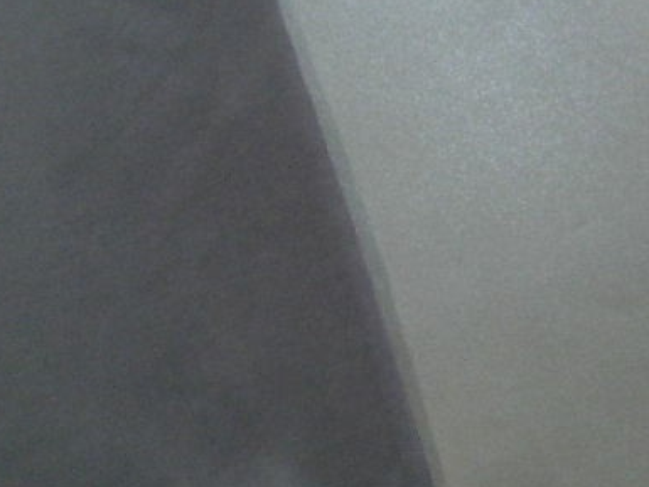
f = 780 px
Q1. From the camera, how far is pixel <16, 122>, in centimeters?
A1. 24.8

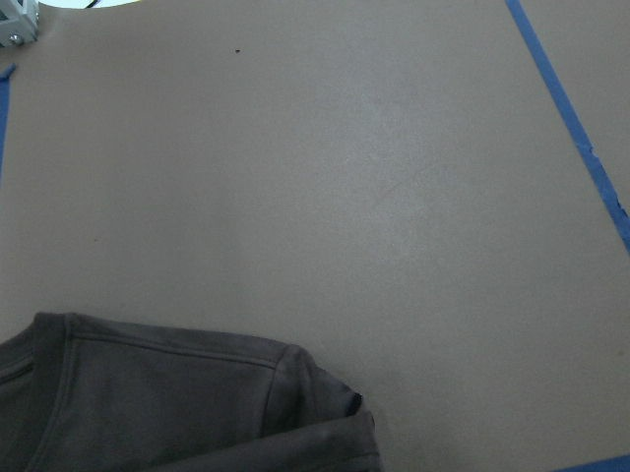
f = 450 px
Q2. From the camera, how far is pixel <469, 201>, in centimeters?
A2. 29.1

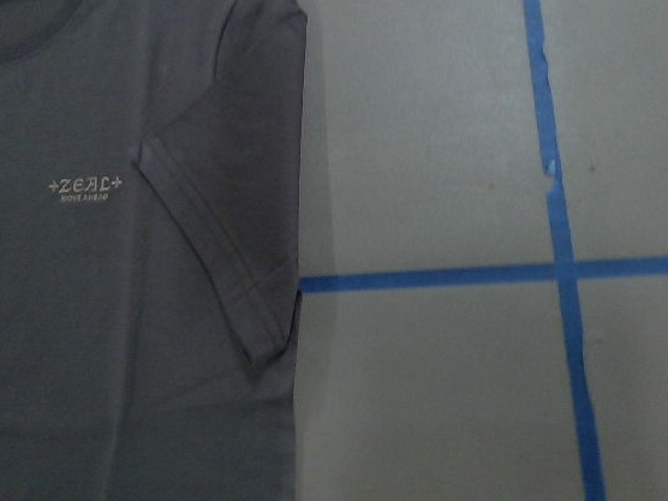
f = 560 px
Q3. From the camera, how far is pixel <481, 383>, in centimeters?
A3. 29.9

